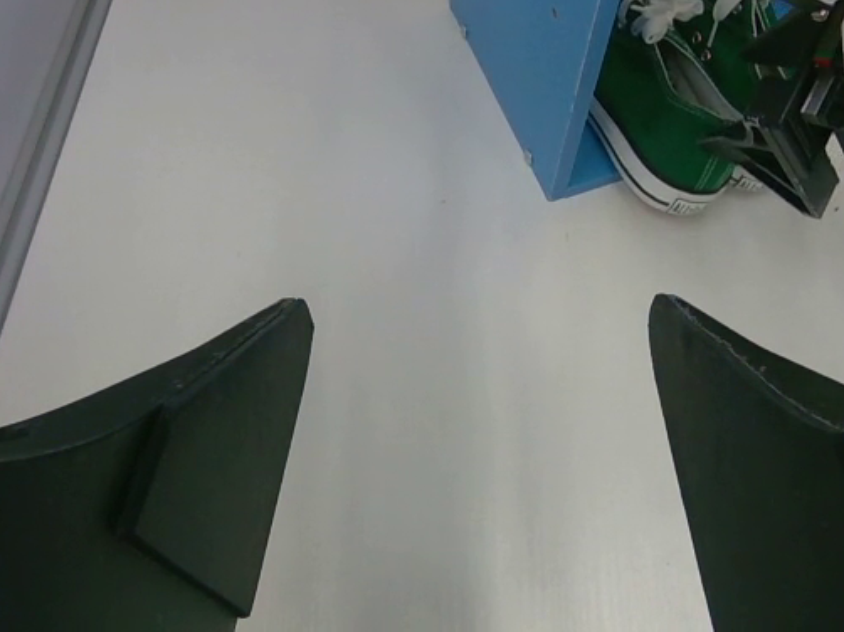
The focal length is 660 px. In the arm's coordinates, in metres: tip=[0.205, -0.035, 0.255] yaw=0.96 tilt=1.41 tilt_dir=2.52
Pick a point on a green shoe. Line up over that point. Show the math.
Green shoe: pixel (658, 103)
Going straight down, the gripper lands at: (464, 492)
Error right in the image ~ 0.115 m
Error up in the image ~ 0.212 m
Image right, in the arm's axes = (cos(yaw), sin(yaw)) = (cos(0.96), sin(0.96)) = (0.574, 0.819)
Image up, in the arm's axes = (-sin(yaw), cos(yaw)) = (-0.819, 0.574)
Move = error right * image right + error up * image up = 0.115 * (0.574, 0.819) + 0.212 * (-0.819, 0.574) = (-0.108, 0.216) m
New position = tip + move = (0.205, -0.035) + (-0.108, 0.216) = (0.097, 0.181) m
Length of the move = sqrt((-0.108)**2 + 0.216**2) = 0.241 m
Lined up to begin with (within 0.02 m)? 0.241 >= 0.02, so no
